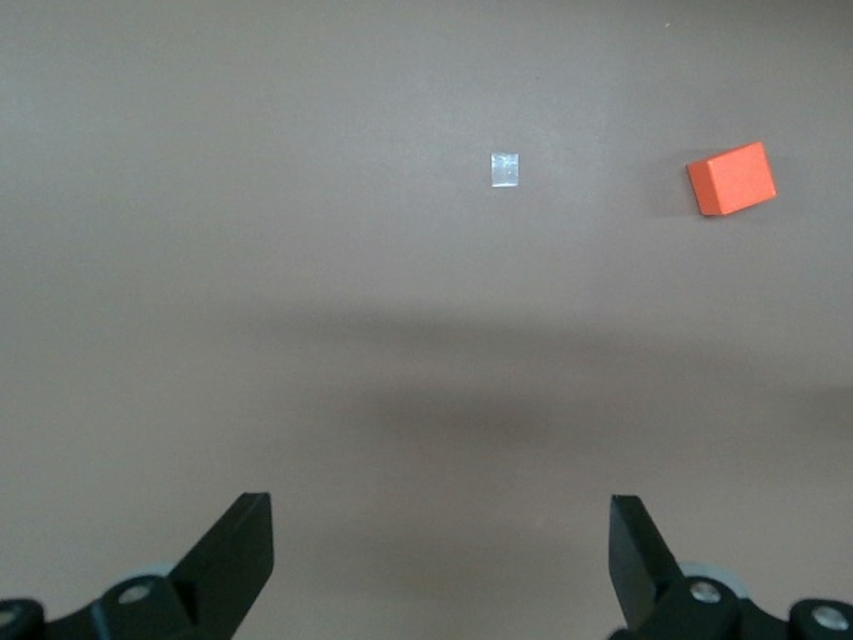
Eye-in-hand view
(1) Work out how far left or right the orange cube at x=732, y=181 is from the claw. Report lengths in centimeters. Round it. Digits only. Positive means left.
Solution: -22
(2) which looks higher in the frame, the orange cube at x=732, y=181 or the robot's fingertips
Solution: the orange cube at x=732, y=181
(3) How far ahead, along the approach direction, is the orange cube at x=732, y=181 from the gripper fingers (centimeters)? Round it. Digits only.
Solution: 33
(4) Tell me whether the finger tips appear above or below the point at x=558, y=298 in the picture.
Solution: below
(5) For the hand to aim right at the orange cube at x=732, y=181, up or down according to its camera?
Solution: up
